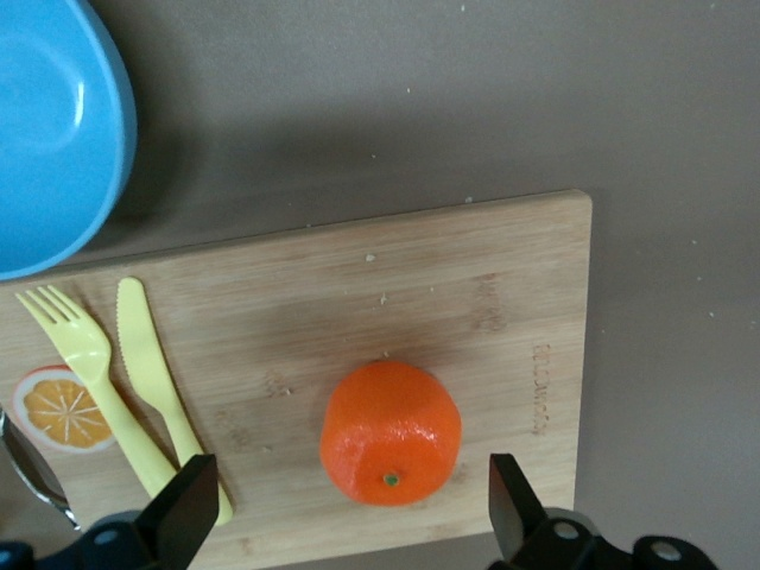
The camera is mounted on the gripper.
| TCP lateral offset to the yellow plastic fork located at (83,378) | 5.8 inches left. |
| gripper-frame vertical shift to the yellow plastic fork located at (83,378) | 0.4 inches up. |
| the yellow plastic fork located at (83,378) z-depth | 9.4 inches. |
